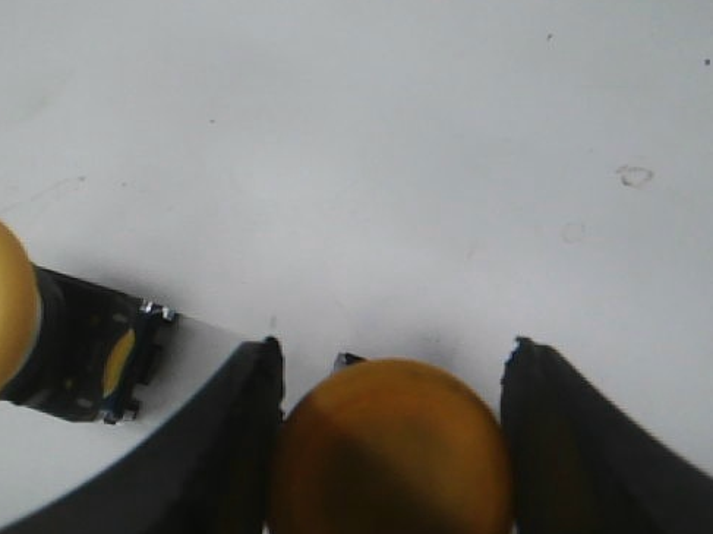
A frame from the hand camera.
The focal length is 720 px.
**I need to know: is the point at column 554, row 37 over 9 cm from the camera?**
yes

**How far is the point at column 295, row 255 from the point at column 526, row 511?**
In the real scene, the point at column 295, row 255 and the point at column 526, row 511 are separated by 10.2 cm, point to point.

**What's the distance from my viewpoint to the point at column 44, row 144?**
The photo places the point at column 44, row 144 at a depth of 20.9 cm.

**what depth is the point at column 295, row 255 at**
From the lens, the point at column 295, row 255 is about 19.7 cm away.

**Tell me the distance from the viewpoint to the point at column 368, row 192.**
The point at column 368, row 192 sits 19.9 cm from the camera.

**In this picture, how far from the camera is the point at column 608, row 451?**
The camera depth at the point at column 608, row 451 is 8.9 cm.

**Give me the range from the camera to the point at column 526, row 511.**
In camera coordinates, the point at column 526, row 511 has a depth of 11.4 cm.

